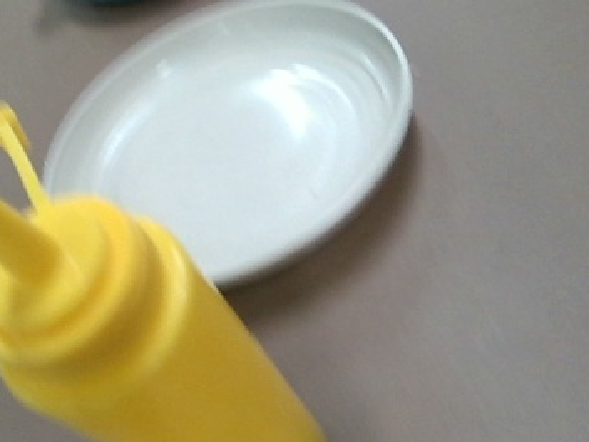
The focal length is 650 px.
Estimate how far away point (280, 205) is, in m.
0.310
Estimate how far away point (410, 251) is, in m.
0.276
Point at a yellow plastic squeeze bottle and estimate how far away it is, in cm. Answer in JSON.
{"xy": [106, 332], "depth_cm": 11.7}
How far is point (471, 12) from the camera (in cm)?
34.6
